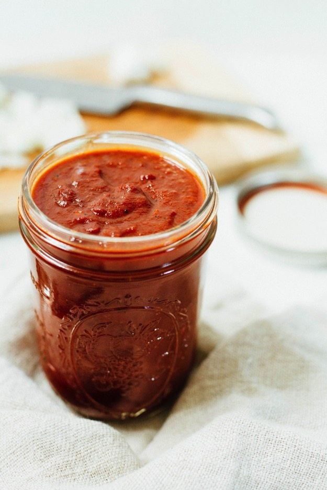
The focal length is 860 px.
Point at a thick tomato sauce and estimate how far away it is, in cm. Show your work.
Location: (118, 193)
Endpoints: (32, 193), (203, 194)
Apparent size = sqrt((203 - 32)^2 + (194 - 193)^2) = 171 px
Actual size: about 6.5 cm
Depth = focal length * actual size / apparent size = 860 * 6.5 / 171 = 32.7 cm
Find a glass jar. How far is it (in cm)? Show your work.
Location: (117, 293)
Endpoints: (113, 418), (121, 132)
Apparent size = sqrt((121 - 113)^2 + (418 - 132)^2) = 286 px
Actual size: about 10.8 cm
Depth = focal length * actual size / apparent size = 860 * 10.8 / 286 = 32.5 cm
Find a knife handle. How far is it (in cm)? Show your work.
Location: (203, 105)
Endpoints: (130, 91), (275, 118)
Apparent size = sqrt((275 - 130)^2 + (118 - 91)^2) = 147 px
Actual size: about 9.5 cm
Depth = focal length * actual size / apparent size = 860 * 9.5 / 147 = 55.6 cm
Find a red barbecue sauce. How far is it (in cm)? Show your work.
Location: (114, 293)
Endpoints: (114, 418), (123, 148)
Apparent size = sqrt((123 - 114)^2 + (418 - 148)^2) = 270 px
Actual size: about 10.3 cm
Depth = focal length * actual size / apparent size = 860 * 10.3 / 270 = 32.8 cm
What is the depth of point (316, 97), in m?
0.637
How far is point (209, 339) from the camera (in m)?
0.390
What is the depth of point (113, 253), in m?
0.301
